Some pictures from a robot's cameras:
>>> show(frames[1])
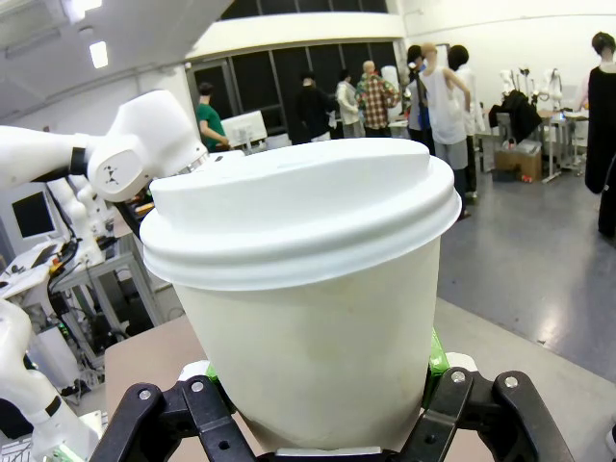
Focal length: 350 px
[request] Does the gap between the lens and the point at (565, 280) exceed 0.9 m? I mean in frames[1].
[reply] yes
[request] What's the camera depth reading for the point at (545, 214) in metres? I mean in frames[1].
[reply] 2.97 m.
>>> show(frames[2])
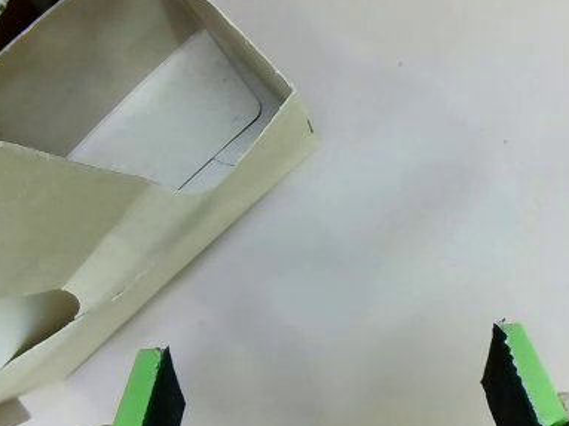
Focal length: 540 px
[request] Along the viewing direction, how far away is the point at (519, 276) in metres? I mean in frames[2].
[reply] Close to 0.22 m.
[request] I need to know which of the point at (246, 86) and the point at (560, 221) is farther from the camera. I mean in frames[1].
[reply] I think the point at (246, 86).
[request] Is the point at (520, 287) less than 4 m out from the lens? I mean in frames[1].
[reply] yes
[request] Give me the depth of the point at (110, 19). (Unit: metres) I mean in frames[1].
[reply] Looks like 2.45 m.
